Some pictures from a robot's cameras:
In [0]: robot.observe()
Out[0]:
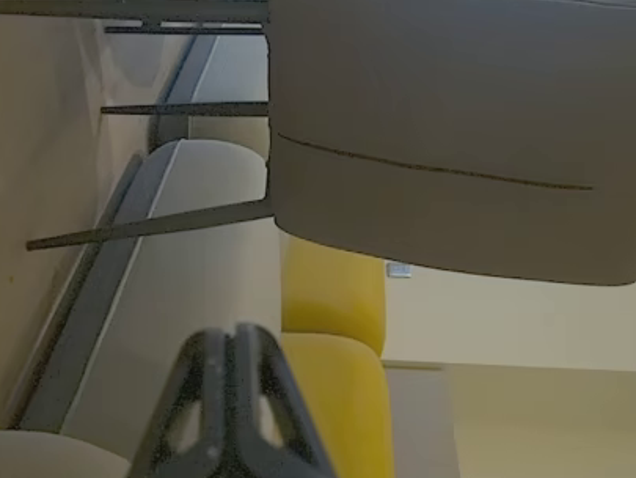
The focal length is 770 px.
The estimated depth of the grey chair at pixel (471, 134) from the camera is 1.003 meters.
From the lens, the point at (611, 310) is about 3.069 meters away.
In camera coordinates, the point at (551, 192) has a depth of 1.019 meters.
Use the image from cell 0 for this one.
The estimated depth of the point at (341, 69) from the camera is 1.022 meters.
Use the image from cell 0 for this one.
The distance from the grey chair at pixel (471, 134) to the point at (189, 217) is 0.492 meters.
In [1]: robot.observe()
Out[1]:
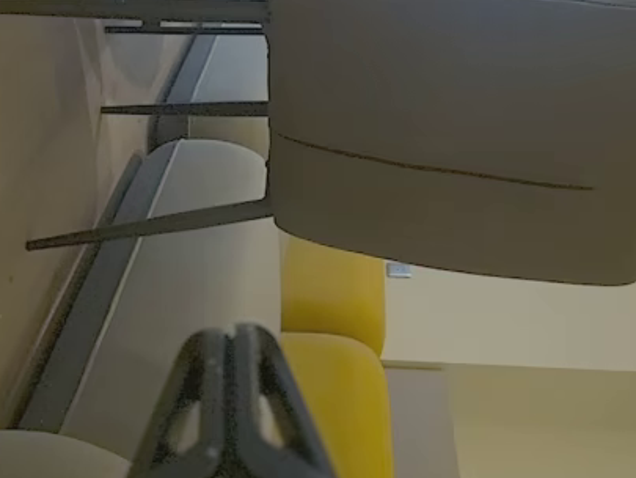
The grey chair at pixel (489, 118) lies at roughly 0.988 meters from the camera.
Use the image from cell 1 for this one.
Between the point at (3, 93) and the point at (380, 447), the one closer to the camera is the point at (3, 93).
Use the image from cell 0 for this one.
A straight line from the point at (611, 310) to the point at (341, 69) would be 2.379 meters long.
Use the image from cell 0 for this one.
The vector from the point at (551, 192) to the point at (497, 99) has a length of 0.145 meters.
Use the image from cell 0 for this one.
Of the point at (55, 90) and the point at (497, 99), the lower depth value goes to the point at (497, 99).
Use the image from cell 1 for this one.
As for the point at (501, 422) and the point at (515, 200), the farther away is the point at (501, 422).
